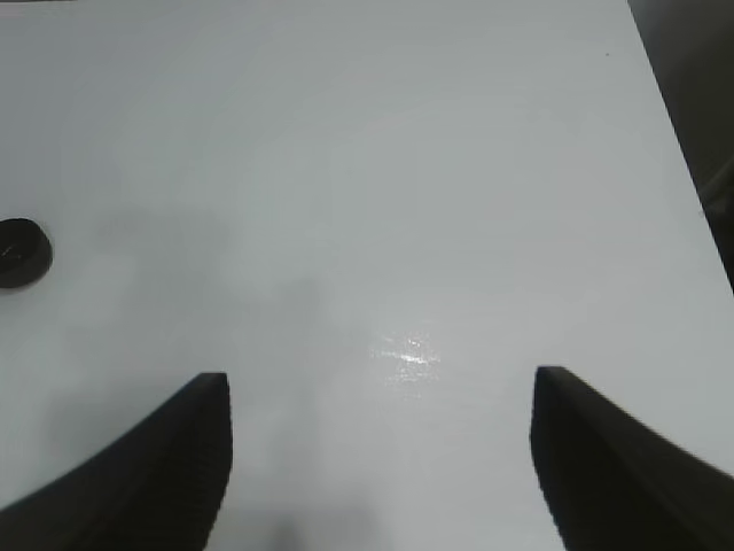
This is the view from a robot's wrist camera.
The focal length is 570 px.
Tell me how far into the scene pixel (627,476) sits, measured from the camera.
(A) 0.143 meters
(B) 0.080 meters
(C) 0.255 meters
Answer: B
Tell me how far into the scene pixel (44,86) sits, measured from the camera.
(A) 0.501 meters
(B) 0.320 meters
(C) 1.227 meters
(D) 0.784 meters
Answer: A
Tell me how far into the scene pixel (599,512) sits, measured from the camera.
(A) 0.184 meters
(B) 0.090 meters
(C) 0.044 meters
(D) 0.376 meters
Answer: B
Tell me how far into the scene pixel (578,33) sits, measured from the camera.
(A) 1.026 meters
(B) 0.184 meters
(C) 0.579 meters
(D) 0.327 meters
Answer: C
